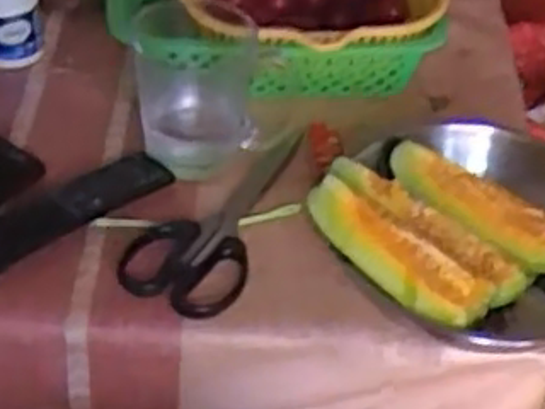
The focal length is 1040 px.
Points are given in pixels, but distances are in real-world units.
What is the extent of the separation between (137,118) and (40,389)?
0.214 meters

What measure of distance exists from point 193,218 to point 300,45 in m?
0.151

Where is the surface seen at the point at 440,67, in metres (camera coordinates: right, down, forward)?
(0.138, -0.112, 0.858)

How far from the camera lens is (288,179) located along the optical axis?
732 millimetres

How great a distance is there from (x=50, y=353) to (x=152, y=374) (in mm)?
63

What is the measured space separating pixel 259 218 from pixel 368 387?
0.444 feet

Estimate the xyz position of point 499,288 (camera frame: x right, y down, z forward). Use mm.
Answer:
(138, 51, 623)

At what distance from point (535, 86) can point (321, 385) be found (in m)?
0.761

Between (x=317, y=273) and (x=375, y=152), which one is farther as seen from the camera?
(x=375, y=152)

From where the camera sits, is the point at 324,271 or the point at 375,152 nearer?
the point at 324,271

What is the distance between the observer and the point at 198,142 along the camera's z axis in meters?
0.716

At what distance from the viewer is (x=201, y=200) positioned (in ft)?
2.304

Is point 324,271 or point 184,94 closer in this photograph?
point 324,271

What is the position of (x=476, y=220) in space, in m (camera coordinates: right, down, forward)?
(0.134, 0.011, 0.678)

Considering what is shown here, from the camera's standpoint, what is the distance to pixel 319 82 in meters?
0.781

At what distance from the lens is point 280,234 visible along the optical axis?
2.244ft

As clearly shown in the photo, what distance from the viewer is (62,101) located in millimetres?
754

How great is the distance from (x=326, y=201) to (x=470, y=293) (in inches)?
4.05

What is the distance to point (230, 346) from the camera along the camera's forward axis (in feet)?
2.055

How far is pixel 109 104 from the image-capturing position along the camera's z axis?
2.483 feet

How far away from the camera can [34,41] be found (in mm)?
798
